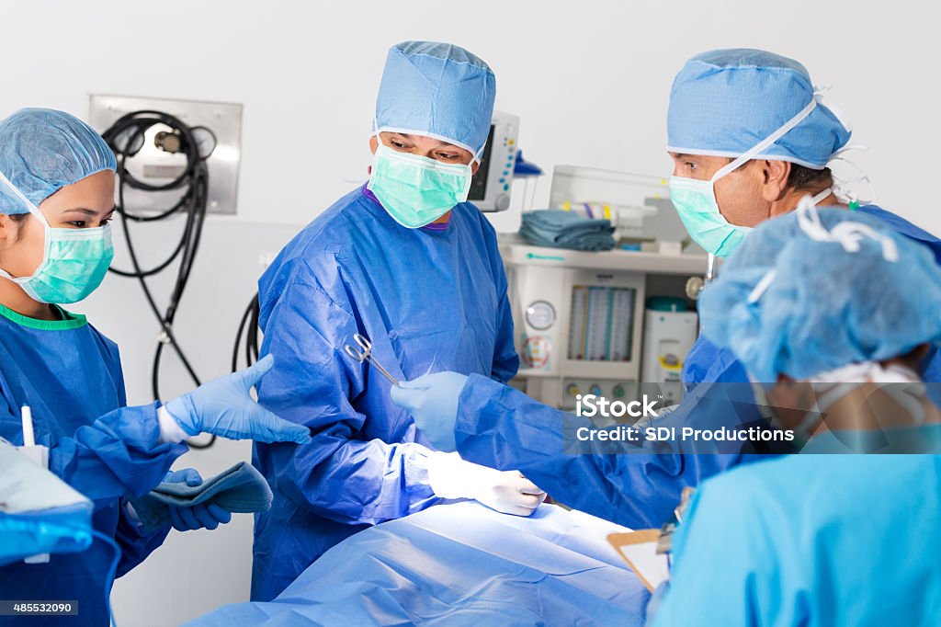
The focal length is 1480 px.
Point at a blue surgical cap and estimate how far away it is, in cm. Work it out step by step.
Pixel: (750, 108)
Edges: (671, 93), (850, 131)
Size in pixels = sqrt((850 - 671)^2 + (131 - 93)^2) = 183 px
True size: about 30.9 cm
Depth = focal length * true size / size in pixels = 1480 * 30.9 / 183 = 249.9 cm
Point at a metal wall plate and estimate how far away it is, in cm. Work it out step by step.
Pixel: (173, 164)
Edges: (88, 109), (237, 173)
Size in pixels = sqrt((237 - 88)^2 + (173 - 109)^2) = 162 px
True size: about 42.7 cm
Depth = focal length * true size / size in pixels = 1480 * 42.7 / 162 = 390.1 cm
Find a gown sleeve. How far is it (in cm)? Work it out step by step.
Pixel: (331, 416)
Edges: (282, 288), (373, 523)
Size in pixels = sqrt((373 - 282)^2 + (523 - 288)^2) = 252 px
True size: about 43.5 cm
Depth = focal length * true size / size in pixels = 1480 * 43.5 / 252 = 255.5 cm
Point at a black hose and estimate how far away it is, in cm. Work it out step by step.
Pixel: (190, 230)
Edges: (153, 111), (190, 444)
Size in pixels = sqrt((190 - 153)^2 + (444 - 111)^2) = 335 px
True size: about 88.4 cm
Depth = focal length * true size / size in pixels = 1480 * 88.4 / 335 = 390.5 cm
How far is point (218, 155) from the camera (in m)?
3.953
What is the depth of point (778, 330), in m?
1.753
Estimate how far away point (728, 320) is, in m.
1.828
